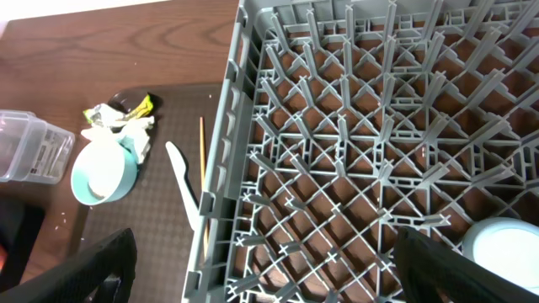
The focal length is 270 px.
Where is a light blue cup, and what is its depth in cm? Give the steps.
Pixel: (105, 162)
Edges: (72, 172), (136, 172)
Size in pixels = 136 - 72 = 64 px
Real size ≈ 12.1 cm
Depth = focal length · real size / size in pixels = 270 · 12.1 / 64 = 51.0 cm
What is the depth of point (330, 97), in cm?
42.5
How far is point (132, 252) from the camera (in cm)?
8.9
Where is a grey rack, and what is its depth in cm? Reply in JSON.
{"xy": [360, 151], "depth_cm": 37.7}
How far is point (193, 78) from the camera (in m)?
0.531
